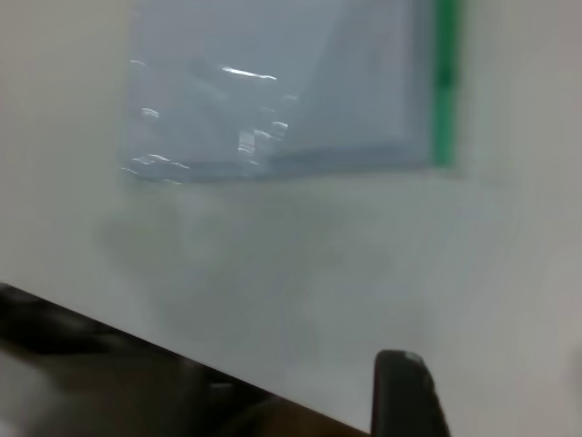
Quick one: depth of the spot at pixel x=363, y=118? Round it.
0.41 m
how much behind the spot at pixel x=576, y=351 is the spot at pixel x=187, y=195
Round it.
0.11 m
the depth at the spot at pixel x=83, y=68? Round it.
0.52 m
